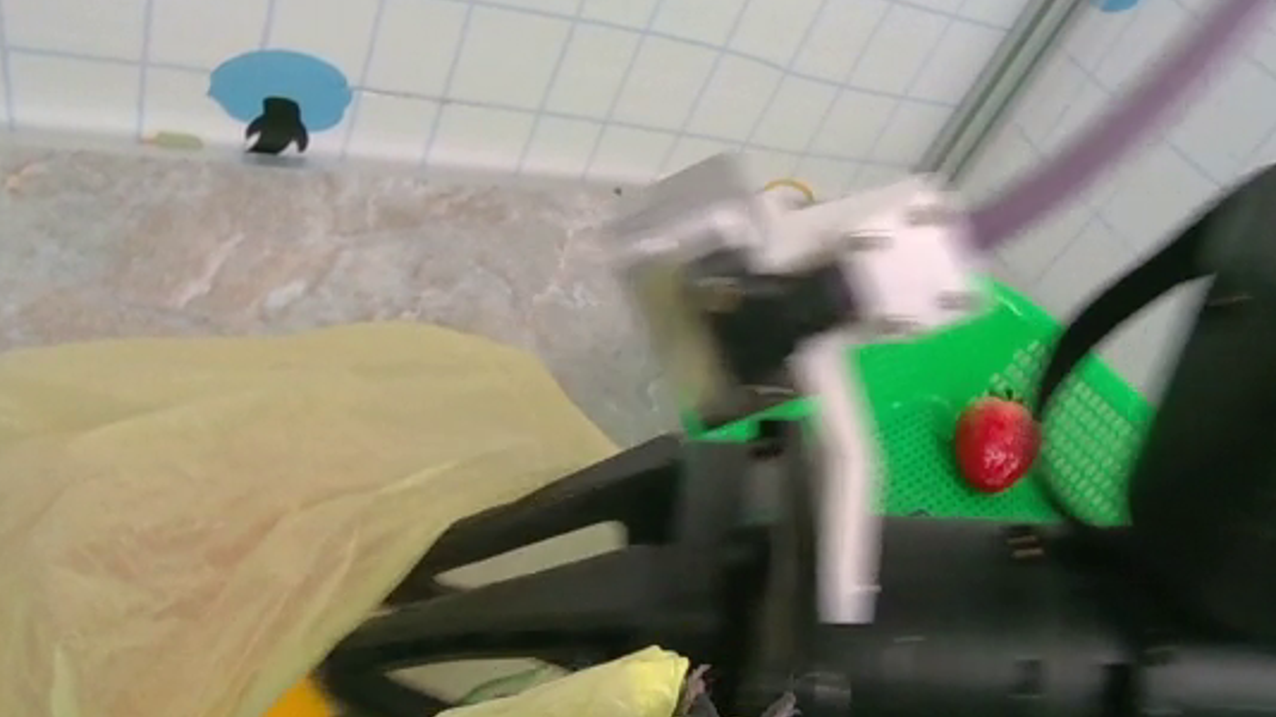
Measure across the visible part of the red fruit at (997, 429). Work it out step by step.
Real span ≈ 6.6 cm
Edge pixels: (997, 397), (997, 491)
Apparent span = 491 - 397 = 94 px
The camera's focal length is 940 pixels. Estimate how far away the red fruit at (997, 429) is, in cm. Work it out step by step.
Depth = focal length · real span / apparent span = 940 · 6.6 / 94 = 66.0 cm
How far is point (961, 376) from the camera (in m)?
0.706
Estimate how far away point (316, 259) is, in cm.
56.6
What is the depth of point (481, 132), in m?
0.712
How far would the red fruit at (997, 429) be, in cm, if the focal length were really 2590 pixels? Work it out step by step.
Depth = focal length · real span / apparent span = 2590 · 6.6 / 94 = 181.9 cm
